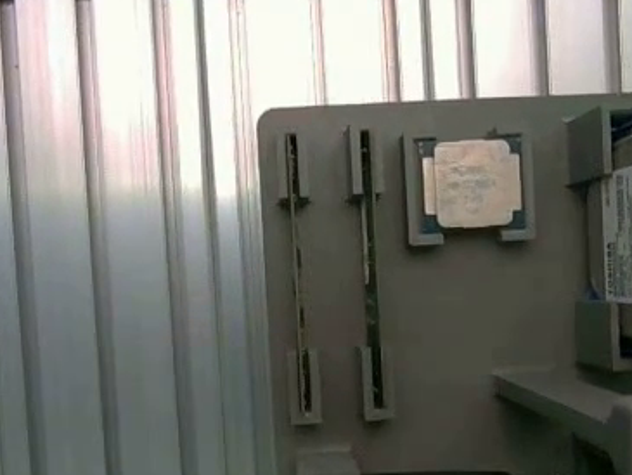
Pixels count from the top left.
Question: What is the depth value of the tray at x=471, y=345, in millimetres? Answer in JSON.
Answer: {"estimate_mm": 352}

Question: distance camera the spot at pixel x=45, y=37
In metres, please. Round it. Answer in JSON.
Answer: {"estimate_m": 0.36}

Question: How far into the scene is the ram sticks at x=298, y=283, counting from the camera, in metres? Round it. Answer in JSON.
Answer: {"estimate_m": 0.35}

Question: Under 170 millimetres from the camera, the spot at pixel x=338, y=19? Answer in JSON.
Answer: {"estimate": false}

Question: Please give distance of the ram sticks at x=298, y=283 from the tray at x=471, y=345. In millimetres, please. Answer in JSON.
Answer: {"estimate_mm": 95}

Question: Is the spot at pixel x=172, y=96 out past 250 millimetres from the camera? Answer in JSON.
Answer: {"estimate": true}

